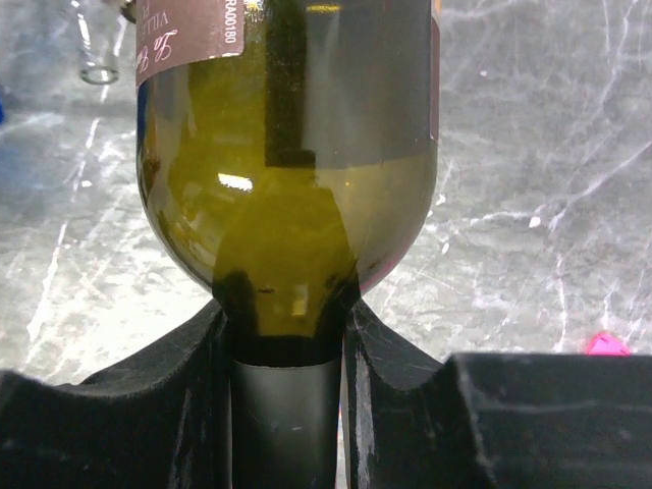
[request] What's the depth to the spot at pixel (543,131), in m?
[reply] about 0.374m
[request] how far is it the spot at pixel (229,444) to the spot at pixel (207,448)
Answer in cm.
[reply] about 2.6cm
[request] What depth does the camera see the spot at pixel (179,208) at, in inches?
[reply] about 3.8in
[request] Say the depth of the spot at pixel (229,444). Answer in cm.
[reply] about 11.5cm
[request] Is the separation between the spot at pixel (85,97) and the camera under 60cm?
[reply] yes
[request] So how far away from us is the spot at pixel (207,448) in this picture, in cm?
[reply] about 9.1cm
